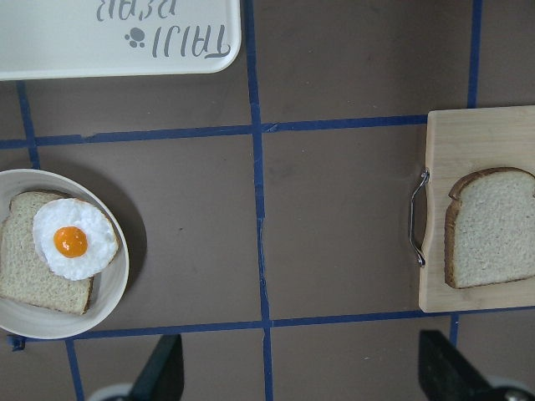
Measure how far the bread at (489, 241) is from the gripper's fingertips. Give it in metres. A rough figure will do. 0.36 m
